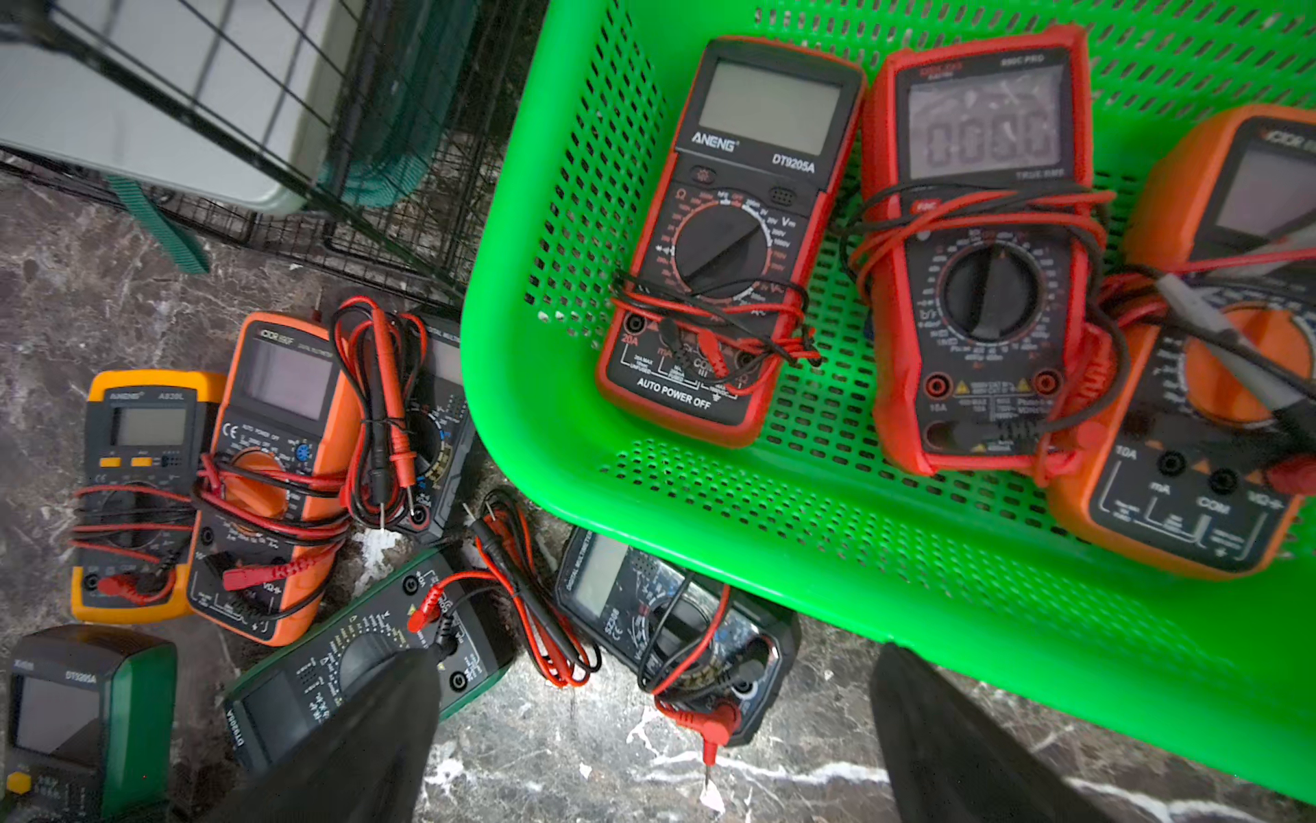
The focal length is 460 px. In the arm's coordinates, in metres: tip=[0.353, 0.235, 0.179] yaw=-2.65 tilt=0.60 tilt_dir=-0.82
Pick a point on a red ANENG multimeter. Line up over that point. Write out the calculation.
Red ANENG multimeter: pixel (710, 295)
Going straight down, the gripper lands at: (699, 565)
Error right in the picture ≈ 0.006 m
Error up in the picture ≈ 0.116 m
Picture right, in the arm's axes = (cos(yaw), sin(yaw)) = (cos(-2.65), sin(-2.65)) = (-0.882, -0.472)
Picture up, in the arm's axes = (-sin(yaw), cos(yaw)) = (0.472, -0.882)
Move = error right × picture right + error up × picture up = 0.006 × (-0.882, -0.472) + 0.116 × (0.472, -0.882) = (0.049, -0.105) m
Goal = tip + move = (0.353, 0.235) + (0.049, -0.105) = (0.402, 0.130) m
Length of the move = √(0.049² + (-0.105)²) = 0.116 m
Lined up before moving (within 0.02 m)? 0.116 ≥ 0.02, so no
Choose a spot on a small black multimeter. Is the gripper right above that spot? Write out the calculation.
Small black multimeter: pixel (619, 587)
Going straight down, the gripper lands at: (699, 565)
Error right in the picture ≈ -0.040 m
Error up in the picture ≈ -0.014 m
Picture right, in the arm's axes = (cos(yaw), sin(yaw)) = (cos(-2.65), sin(-2.65)) = (-0.882, -0.472)
Picture up, in the arm's axes = (-sin(yaw), cos(yaw)) = (0.472, -0.882)
Move = error right × picture right + error up × picture up = -0.040 × (-0.882, -0.472) + (-0.014) × (0.472, -0.882) = (0.029, 0.031) m
Goal = tip + move = (0.353, 0.235) + (0.029, 0.031) = (0.382, 0.266) m
Length of the move = √(0.029² + 0.031²) = 0.042 m
Lined up (within 0.02 m)? 0.042 ≥ 0.02, so no
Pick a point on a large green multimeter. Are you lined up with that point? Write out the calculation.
Large green multimeter: pixel (120, 675)
Going straight down, the gripper lands at: (699, 565)
Error right in the picture ≈ -0.276 m
Error up in the picture ≈ -0.053 m
Picture right, in the arm's axes = (cos(yaw), sin(yaw)) = (cos(-2.65), sin(-2.65)) = (-0.882, -0.472)
Picture up, in the arm's axes = (-sin(yaw), cos(yaw)) = (0.472, -0.882)
Move = error right × picture right + error up × picture up = -0.276 × (-0.882, -0.472) + (-0.053) × (0.472, -0.882) = (0.218, 0.177) m
Goal = tip + move = (0.353, 0.235) + (0.218, 0.177) = (0.571, 0.412) m
Length of the move = √(0.218² + 0.177²) = 0.281 m
Lined up (within 0.02 m)? 0.281 ≥ 0.02, so no
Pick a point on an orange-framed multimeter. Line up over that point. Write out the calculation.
Orange-framed multimeter: pixel (153, 409)
Going straight down, the gripper lands at: (699, 565)
Error right in the picture ≈ -0.331 m
Error up in the picture ≈ 0.073 m
Picture right, in the arm's axes = (cos(yaw), sin(yaw)) = (cos(-2.65), sin(-2.65)) = (-0.882, -0.472)
Picture up, in the arm's axes = (-sin(yaw), cos(yaw)) = (0.472, -0.882)
Move = error right × picture right + error up × picture up = -0.331 × (-0.882, -0.472) + 0.073 × (0.472, -0.882) = (0.326, 0.092) m
Goal = tip + move = (0.353, 0.235) + (0.326, 0.092) = (0.679, 0.327) m
Length of the move = √(0.326² + 0.092²) = 0.339 m
Lined up before moving (within 0.02 m)? 0.339 ≥ 0.02, so no
